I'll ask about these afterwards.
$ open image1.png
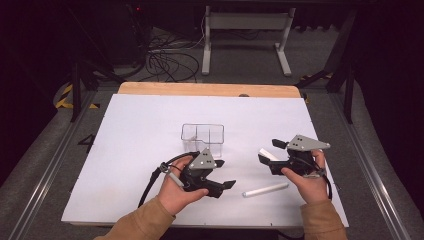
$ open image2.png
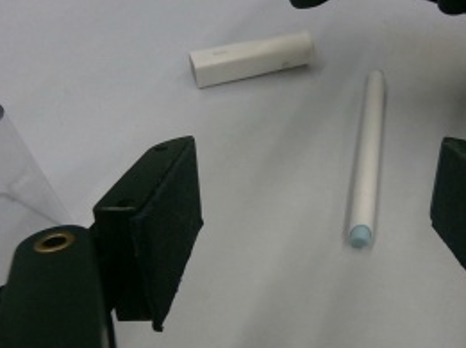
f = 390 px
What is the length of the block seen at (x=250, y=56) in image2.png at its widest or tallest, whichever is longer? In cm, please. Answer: 9.0
